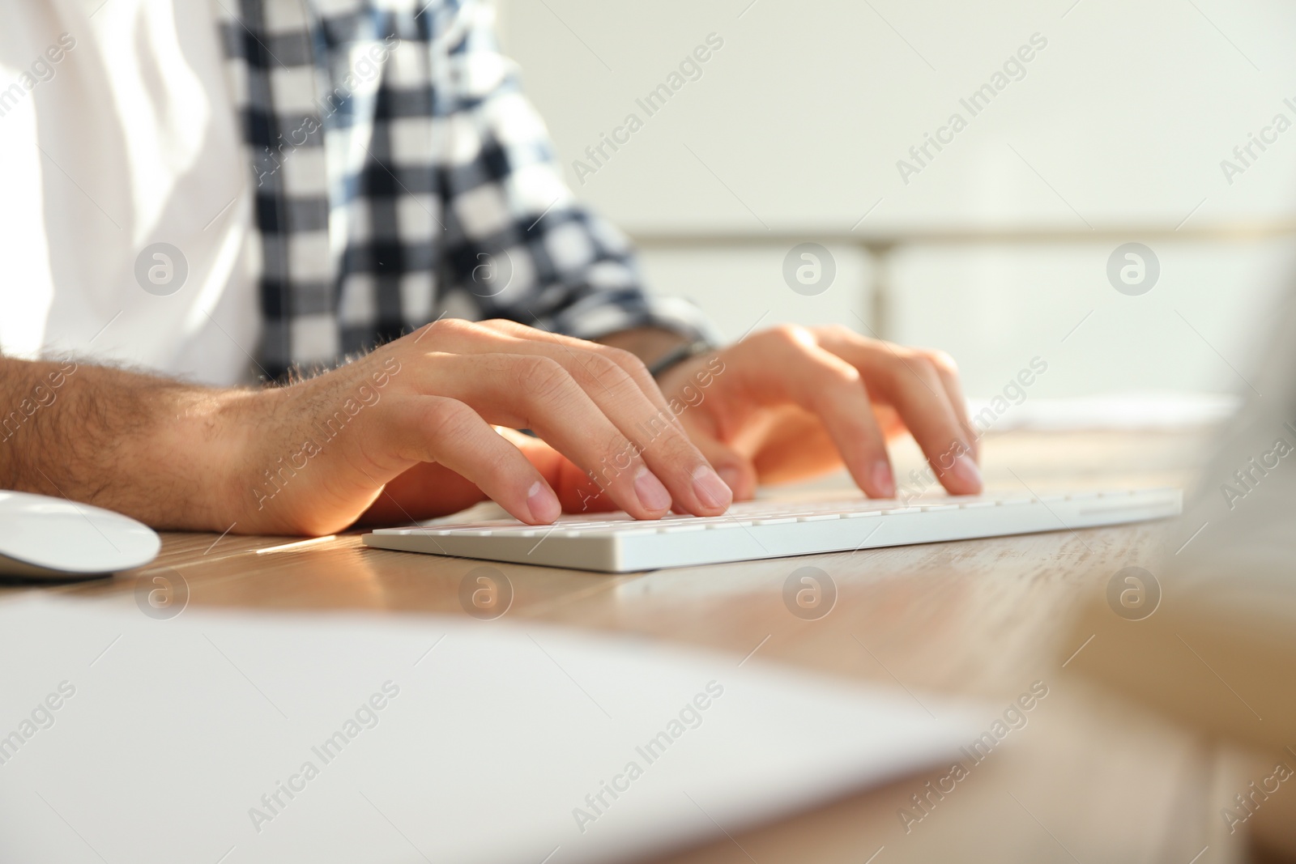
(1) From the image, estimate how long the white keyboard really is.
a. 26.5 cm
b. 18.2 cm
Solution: a.
